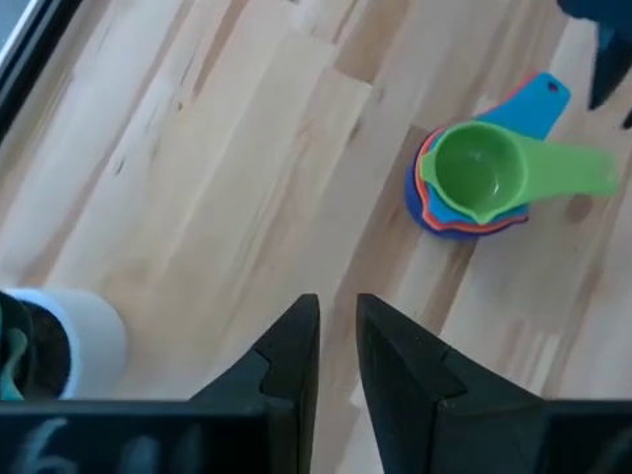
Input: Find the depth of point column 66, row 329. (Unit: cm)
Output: about 27.2 cm
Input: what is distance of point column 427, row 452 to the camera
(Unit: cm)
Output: about 6.4 cm
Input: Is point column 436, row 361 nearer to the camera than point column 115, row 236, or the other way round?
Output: point column 436, row 361
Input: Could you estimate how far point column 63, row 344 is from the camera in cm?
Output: about 27.4 cm
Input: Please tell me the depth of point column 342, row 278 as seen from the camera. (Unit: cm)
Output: about 35.1 cm
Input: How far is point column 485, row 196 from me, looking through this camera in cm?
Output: about 30.1 cm
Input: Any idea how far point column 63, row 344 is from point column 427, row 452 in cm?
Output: about 28.2 cm
